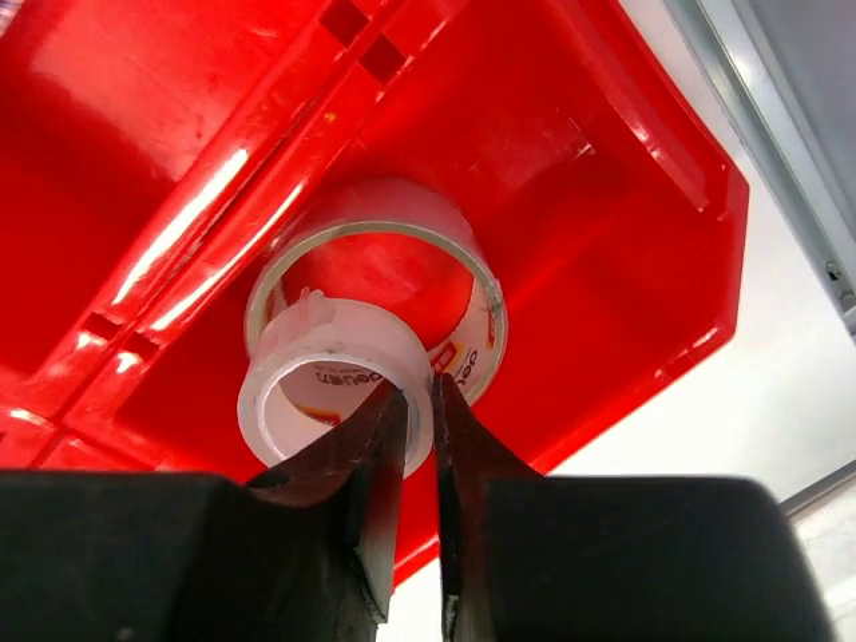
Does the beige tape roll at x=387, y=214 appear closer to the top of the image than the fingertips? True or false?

true

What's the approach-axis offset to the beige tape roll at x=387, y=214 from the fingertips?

4.0 centimeters

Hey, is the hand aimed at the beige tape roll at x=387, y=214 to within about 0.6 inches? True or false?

false

